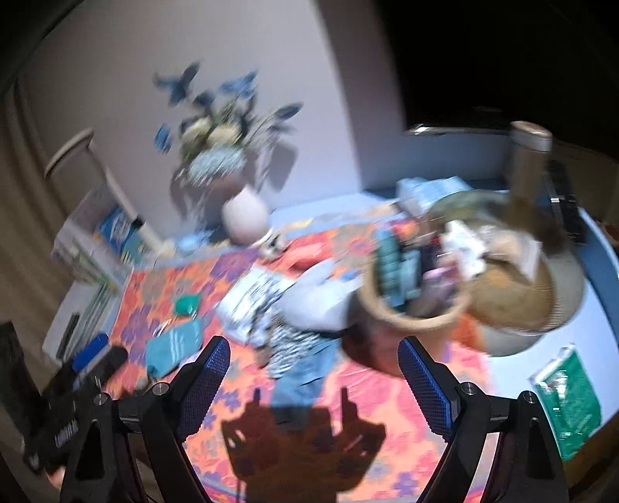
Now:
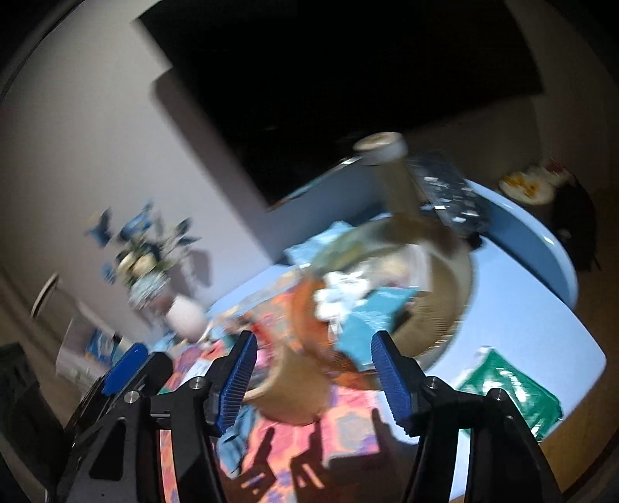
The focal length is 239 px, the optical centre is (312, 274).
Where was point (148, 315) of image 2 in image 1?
[187, 203]
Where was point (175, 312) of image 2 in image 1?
[238, 202]
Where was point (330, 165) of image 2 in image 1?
[473, 124]
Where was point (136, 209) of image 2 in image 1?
[232, 75]
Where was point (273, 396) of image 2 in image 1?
[442, 334]
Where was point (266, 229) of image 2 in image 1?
[372, 153]
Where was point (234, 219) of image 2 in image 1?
[344, 128]
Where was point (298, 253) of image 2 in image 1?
[421, 188]
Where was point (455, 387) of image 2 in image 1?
[549, 370]
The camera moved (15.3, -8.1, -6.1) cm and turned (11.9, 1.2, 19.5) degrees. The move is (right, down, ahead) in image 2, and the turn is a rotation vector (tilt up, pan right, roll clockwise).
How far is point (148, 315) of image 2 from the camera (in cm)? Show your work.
Same point in image 1: (187, 203)
Lens distortion: too large to triangulate
Depth: about 63.8 cm
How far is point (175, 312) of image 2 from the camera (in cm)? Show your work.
Same point in image 1: (238, 202)
Lens distortion: too large to triangulate
Depth: about 48.9 cm
